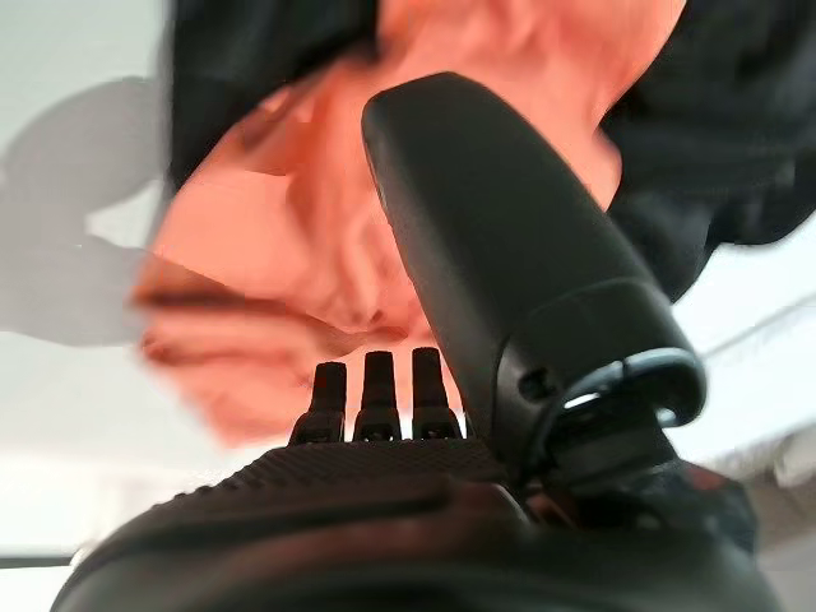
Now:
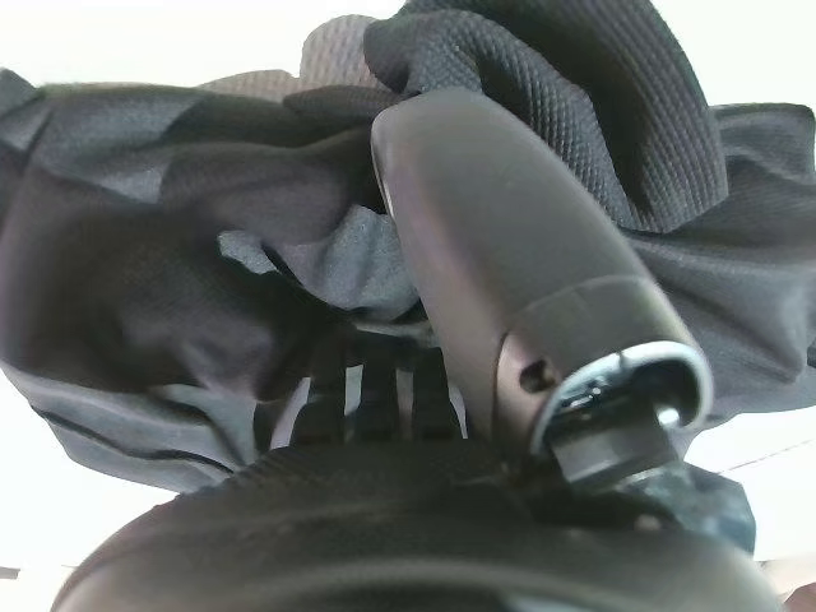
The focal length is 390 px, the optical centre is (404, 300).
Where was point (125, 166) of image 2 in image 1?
out of view
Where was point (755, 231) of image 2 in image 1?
out of view
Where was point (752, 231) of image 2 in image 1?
out of view
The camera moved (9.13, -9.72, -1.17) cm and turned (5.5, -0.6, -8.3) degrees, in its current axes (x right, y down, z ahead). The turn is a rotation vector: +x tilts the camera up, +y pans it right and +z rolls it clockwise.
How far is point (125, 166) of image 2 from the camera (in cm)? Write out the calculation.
In image 1: out of view, so can't triangulate
Depth by eye ~ 11.9 cm
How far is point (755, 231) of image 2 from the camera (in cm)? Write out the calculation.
In image 1: out of view, so can't triangulate
Depth by eye ~ 14.2 cm
